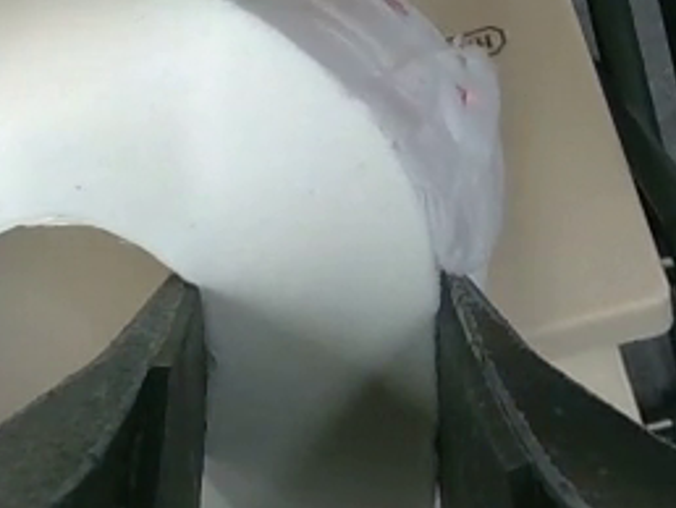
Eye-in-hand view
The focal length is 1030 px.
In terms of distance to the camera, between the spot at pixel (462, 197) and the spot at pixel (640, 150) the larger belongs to the spot at pixel (640, 150).
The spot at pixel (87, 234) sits 151 mm from the camera.
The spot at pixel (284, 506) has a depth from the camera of 145 mm.
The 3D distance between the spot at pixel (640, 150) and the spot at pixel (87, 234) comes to 189 mm.
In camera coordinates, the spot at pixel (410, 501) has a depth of 144 mm.
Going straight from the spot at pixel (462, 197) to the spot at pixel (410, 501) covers 46 mm.
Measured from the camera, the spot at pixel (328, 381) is 138 mm away.
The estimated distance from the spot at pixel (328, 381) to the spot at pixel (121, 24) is 53 mm.
